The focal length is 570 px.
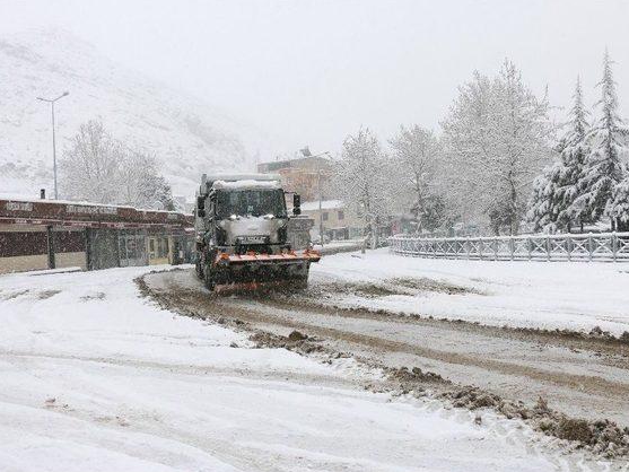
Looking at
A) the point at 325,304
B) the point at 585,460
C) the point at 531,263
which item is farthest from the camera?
the point at 531,263

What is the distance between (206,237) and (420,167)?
131 feet

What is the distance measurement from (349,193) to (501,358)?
5257 centimetres

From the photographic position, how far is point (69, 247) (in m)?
35.7

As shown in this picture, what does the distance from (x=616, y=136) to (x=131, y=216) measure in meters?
31.9

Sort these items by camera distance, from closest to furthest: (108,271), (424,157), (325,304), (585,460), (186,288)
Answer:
(585,460)
(325,304)
(186,288)
(108,271)
(424,157)

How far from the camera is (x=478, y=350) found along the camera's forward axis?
737 cm

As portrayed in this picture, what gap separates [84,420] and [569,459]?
3526 mm

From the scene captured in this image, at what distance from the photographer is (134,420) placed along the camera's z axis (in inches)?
176

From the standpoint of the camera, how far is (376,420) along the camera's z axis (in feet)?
14.5

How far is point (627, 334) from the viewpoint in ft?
26.1

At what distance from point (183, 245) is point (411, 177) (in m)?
22.5

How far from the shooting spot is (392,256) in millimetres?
36666

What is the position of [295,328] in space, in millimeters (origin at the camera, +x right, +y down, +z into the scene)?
(-322, 1550, 9627)

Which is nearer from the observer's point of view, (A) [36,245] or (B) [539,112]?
(A) [36,245]

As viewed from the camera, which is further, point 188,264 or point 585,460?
point 188,264

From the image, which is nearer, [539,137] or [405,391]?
[405,391]

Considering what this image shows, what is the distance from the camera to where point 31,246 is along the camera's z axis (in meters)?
32.1

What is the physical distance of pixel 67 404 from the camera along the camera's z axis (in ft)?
16.3

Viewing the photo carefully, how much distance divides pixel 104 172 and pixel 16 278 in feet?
129

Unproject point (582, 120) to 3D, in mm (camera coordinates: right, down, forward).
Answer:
(15001, -6486, 31801)

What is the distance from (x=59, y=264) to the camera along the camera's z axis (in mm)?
34572

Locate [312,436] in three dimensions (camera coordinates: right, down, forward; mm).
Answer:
(-16, 1441, 4106)
